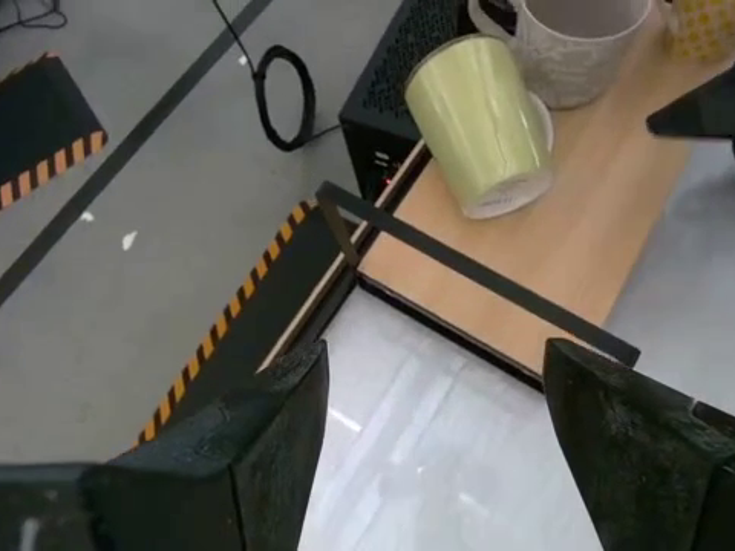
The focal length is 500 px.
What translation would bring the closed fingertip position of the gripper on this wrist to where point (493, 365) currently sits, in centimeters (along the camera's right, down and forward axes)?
(9.3, 5.7, 31.4)

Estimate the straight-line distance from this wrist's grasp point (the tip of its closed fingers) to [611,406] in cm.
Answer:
3.9

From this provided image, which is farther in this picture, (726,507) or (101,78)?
(101,78)

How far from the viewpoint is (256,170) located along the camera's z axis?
153.9 centimetres

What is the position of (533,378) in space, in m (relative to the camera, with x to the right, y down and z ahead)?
(0.137, 0.085, 0.399)

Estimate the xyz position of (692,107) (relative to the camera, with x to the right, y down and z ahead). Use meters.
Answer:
(0.208, -0.107, 0.304)

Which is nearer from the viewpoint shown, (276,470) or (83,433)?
(276,470)

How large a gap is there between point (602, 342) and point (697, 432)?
20.2cm

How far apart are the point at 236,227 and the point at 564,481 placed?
125.5cm

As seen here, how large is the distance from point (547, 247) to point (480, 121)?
4.77 inches

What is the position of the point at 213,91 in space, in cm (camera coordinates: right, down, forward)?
(-50.9, -61.2, 167.3)

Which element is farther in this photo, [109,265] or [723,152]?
[109,265]

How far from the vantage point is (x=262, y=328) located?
1.328 metres

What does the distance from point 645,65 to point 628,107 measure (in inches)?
2.12

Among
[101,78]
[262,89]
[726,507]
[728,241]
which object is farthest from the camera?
[101,78]

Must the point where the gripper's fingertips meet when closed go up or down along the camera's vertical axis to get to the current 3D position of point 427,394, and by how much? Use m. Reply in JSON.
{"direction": "down", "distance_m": 0.082}

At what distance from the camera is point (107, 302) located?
56.97 inches

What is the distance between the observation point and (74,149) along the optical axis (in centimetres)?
166.3

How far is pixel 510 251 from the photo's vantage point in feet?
1.345

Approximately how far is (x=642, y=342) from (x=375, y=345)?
0.233 meters

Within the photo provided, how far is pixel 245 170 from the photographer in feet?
5.065

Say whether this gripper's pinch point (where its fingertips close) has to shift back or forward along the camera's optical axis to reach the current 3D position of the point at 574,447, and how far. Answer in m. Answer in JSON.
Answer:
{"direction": "back", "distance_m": 0.018}

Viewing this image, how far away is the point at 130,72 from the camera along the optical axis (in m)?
1.752

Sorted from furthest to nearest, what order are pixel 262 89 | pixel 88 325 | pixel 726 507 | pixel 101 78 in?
pixel 101 78 > pixel 88 325 > pixel 262 89 > pixel 726 507

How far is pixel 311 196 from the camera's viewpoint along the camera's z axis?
1.481m

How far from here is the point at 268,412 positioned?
0.238 feet

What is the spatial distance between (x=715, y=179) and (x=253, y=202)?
49.11 inches
